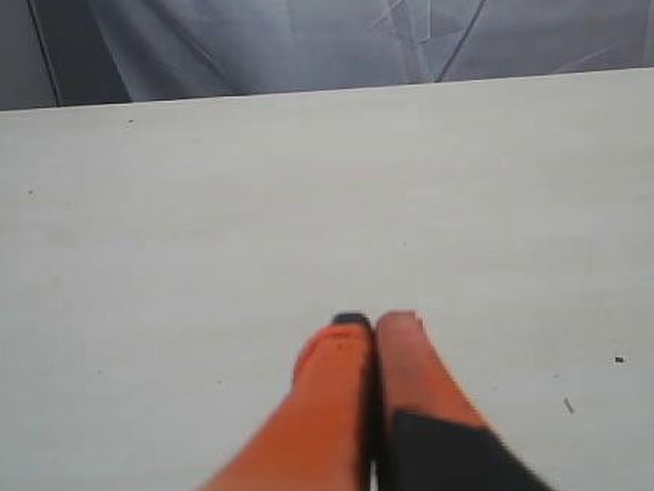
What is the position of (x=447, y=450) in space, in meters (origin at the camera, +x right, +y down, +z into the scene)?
(0.013, 0.021, 0.080)

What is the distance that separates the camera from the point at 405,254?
0.469 meters

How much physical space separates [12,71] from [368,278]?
2.634ft

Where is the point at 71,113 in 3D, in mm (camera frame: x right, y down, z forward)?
(-241, -126, 701)

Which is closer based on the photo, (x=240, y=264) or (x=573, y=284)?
(x=573, y=284)

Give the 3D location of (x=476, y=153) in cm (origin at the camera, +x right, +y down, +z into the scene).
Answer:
(12.0, -7.3, 57.4)

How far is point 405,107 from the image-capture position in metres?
0.657

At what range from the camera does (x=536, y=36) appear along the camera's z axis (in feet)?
2.677

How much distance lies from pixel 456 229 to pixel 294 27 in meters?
0.448

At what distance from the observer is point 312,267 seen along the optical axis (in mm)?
466

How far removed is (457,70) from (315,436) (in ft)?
2.678

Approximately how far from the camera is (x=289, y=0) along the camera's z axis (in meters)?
0.824

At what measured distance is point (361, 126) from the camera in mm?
629

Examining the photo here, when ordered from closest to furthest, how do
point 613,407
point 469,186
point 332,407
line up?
point 332,407 < point 613,407 < point 469,186

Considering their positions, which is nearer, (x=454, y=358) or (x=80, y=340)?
(x=454, y=358)

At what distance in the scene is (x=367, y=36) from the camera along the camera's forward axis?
0.838 meters

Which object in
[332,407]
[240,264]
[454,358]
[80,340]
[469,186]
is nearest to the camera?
[332,407]

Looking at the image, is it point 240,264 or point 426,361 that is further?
point 240,264

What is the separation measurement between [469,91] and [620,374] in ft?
1.226

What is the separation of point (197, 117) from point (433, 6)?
1.039ft

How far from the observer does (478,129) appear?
609 mm

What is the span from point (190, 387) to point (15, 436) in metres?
0.083

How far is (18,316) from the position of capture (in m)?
0.451
